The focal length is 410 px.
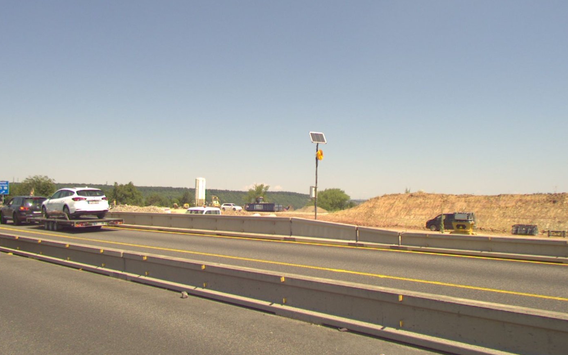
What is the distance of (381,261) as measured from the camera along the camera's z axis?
9397 mm

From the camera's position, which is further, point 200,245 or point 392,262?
point 200,245

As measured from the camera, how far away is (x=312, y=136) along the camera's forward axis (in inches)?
562

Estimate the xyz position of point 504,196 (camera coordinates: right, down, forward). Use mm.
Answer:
(26917, 2285, 51824)

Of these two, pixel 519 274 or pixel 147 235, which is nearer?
pixel 519 274

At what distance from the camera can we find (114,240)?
14.7 metres

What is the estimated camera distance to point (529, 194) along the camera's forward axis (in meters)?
50.2

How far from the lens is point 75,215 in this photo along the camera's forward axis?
56.6 ft

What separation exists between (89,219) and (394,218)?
4385 centimetres

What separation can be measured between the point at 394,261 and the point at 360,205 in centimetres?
5367

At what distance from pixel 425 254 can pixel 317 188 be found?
470cm

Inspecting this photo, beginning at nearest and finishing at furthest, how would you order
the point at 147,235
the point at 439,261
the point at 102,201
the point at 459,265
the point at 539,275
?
the point at 539,275 < the point at 459,265 < the point at 439,261 < the point at 147,235 < the point at 102,201

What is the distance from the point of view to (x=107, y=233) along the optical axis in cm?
1738

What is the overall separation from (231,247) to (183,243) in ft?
7.74

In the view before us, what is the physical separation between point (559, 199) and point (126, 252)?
5050 centimetres

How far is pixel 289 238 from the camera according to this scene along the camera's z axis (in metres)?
13.7

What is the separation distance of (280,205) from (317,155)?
2351 inches

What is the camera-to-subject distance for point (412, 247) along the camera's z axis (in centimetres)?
1118

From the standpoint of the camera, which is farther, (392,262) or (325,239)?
(325,239)

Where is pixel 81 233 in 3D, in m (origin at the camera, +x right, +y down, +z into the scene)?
(-9.03, 2.42, 17.59)

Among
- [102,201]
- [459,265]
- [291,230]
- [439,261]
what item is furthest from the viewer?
[102,201]

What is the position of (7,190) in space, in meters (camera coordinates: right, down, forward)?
(-34.30, 1.56, 48.70)

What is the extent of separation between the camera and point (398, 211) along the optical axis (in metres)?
57.6
